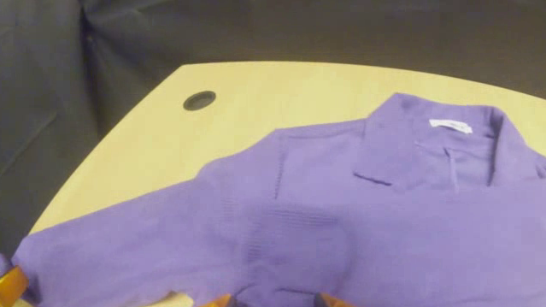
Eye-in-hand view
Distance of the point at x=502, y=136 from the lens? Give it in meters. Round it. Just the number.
0.23
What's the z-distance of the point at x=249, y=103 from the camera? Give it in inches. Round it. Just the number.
16
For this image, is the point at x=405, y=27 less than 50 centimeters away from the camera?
Yes.
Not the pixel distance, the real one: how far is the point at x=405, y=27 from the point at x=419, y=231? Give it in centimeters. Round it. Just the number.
36
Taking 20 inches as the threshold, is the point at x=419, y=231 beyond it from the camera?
No.
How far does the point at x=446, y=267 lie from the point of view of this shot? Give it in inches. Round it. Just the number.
6
